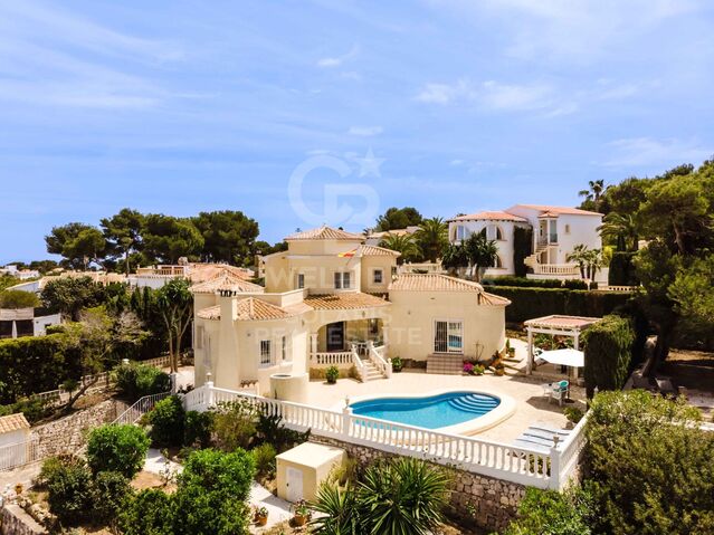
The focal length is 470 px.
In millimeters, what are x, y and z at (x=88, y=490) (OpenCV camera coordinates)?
(-9419, 7853, 16503)

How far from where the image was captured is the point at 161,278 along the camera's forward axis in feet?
175

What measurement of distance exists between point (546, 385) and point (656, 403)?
935 centimetres

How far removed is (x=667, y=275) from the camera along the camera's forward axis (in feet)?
77.1

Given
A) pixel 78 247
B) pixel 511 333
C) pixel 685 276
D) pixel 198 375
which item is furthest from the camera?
pixel 78 247

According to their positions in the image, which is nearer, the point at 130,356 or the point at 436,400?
the point at 436,400

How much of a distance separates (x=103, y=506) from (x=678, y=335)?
27513 millimetres

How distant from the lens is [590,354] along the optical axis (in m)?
21.5

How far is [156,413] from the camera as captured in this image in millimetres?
21754

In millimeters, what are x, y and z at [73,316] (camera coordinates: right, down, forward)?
(-28688, 4979, 47498)

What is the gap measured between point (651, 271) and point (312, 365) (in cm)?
1981

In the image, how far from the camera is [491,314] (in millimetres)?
32416

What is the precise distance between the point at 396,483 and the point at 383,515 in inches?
42.2

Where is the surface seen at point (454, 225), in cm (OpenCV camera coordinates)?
(1162, -506, 5620)

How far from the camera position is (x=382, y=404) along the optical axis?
23.8 meters

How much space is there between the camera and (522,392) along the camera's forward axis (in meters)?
25.8

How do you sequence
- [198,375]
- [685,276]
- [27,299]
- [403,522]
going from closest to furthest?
1. [403,522]
2. [685,276]
3. [198,375]
4. [27,299]

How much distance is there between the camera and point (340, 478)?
16.9 metres

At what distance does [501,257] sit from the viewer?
54.6m

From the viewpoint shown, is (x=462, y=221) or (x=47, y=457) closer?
(x=47, y=457)

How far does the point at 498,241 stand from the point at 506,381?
29028 mm

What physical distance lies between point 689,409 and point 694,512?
473cm

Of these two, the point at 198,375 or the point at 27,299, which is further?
the point at 27,299
